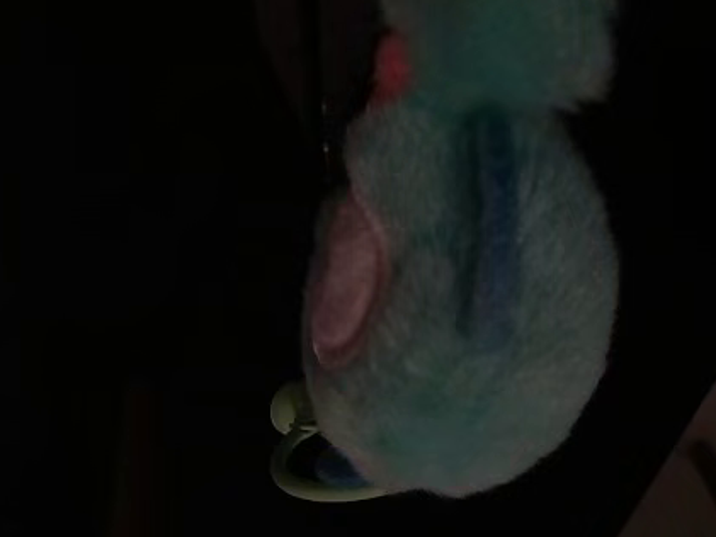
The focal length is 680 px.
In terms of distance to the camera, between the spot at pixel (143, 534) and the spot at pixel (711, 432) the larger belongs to the spot at pixel (711, 432).
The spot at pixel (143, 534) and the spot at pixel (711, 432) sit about 72 cm from each other.
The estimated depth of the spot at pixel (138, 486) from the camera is 55 cm.
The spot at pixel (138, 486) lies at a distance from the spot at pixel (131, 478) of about 1 cm.
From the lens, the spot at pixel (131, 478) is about 55 cm away.
